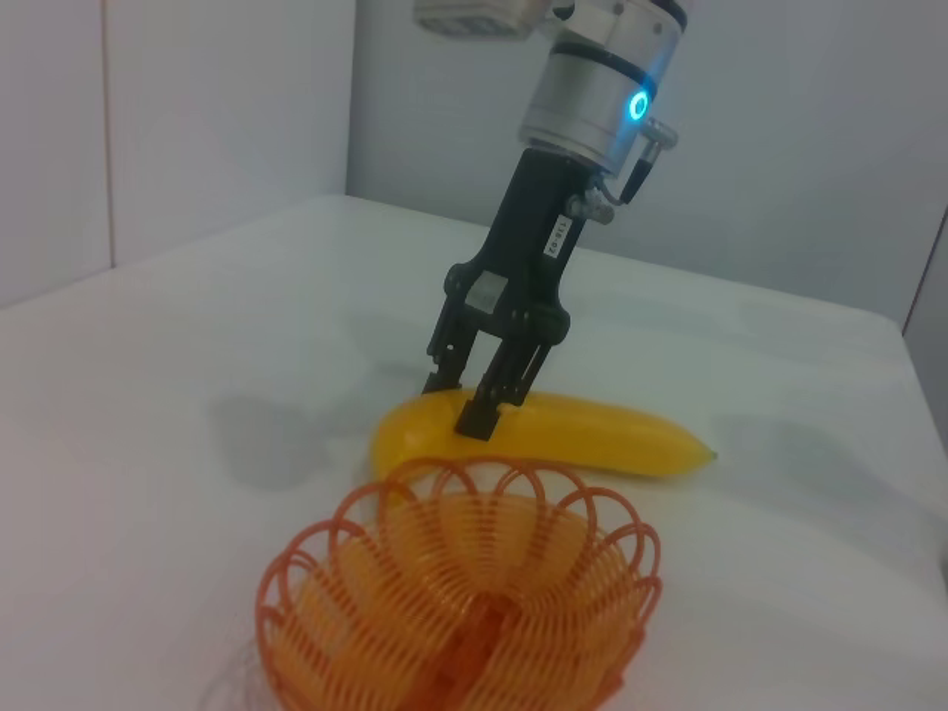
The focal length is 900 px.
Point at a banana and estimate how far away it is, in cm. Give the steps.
Position in the image: (593, 431)
Opposite edges: (373, 434), (690, 432)
Apparent span = sqrt((690 - 373)^2 + (434 - 432)^2) = 317 px
Physical span ≈ 18.8 cm
Depth = focal length * physical span / apparent span = 900 * 18.8 / 317 = 53.4 cm
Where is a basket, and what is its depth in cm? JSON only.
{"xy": [459, 608], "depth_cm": 37.8}
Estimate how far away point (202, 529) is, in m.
0.439
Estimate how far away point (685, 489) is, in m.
0.532
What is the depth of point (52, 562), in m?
0.406
